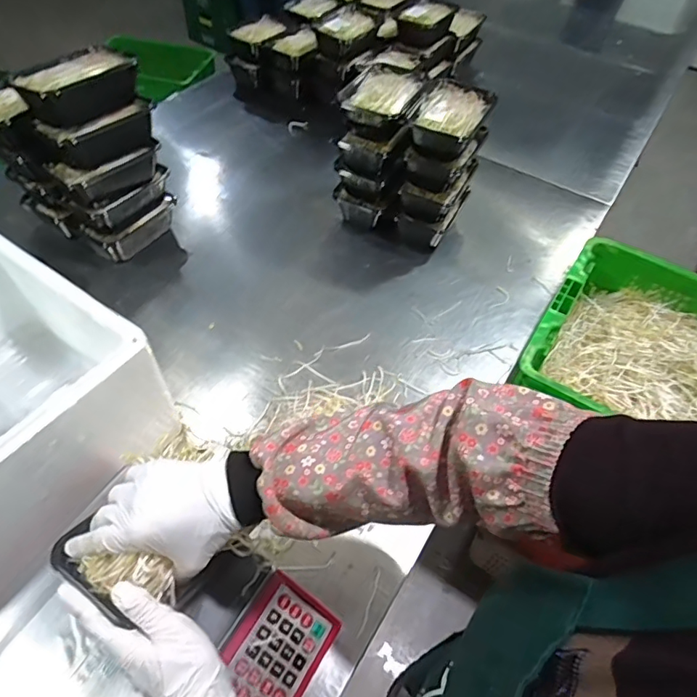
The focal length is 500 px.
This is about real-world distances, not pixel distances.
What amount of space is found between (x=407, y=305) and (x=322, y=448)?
541mm

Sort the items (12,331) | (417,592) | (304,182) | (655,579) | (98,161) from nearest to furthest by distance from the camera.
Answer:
(655,579), (12,331), (98,161), (304,182), (417,592)

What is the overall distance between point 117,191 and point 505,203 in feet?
3.174

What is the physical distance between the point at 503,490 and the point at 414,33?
1.262m

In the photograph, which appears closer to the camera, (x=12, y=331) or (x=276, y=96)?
(x=12, y=331)

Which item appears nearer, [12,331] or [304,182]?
[12,331]

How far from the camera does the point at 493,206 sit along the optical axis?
138.9 centimetres

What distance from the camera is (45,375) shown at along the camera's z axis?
2.487 feet

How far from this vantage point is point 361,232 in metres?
1.047

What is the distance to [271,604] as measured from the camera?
0.544 metres

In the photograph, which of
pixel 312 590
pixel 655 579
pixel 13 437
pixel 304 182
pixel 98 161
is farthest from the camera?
pixel 304 182

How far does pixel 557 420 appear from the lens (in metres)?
0.350

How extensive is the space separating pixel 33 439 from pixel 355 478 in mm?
342

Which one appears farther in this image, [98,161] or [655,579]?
[98,161]

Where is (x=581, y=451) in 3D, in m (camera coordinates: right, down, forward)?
(0.148, 0.066, 0.317)

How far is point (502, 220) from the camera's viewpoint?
1.411m

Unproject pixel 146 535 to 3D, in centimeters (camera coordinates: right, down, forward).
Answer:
(-16.3, 15.1, 40.4)

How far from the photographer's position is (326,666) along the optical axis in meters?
0.572

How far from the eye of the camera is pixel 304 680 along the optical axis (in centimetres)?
53.5

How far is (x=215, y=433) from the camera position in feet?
2.460

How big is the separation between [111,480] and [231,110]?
3.595 ft

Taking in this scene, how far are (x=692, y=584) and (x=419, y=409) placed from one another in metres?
0.218

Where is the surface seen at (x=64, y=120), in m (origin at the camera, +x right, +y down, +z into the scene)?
(-0.423, -0.339, 0.744)
